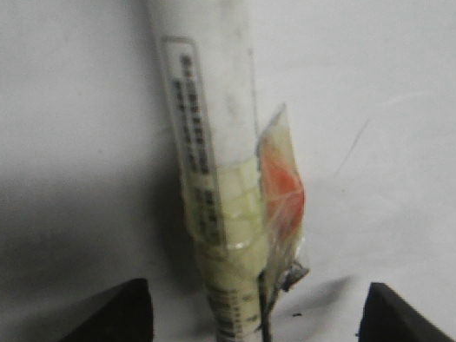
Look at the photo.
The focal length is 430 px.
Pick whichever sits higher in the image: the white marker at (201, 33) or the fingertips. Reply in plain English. In the image, the white marker at (201, 33) appears higher than the fingertips.
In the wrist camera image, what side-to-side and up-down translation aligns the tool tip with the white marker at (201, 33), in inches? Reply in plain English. 0.3 in to the left and 2.8 in up in the gripper's own frame.
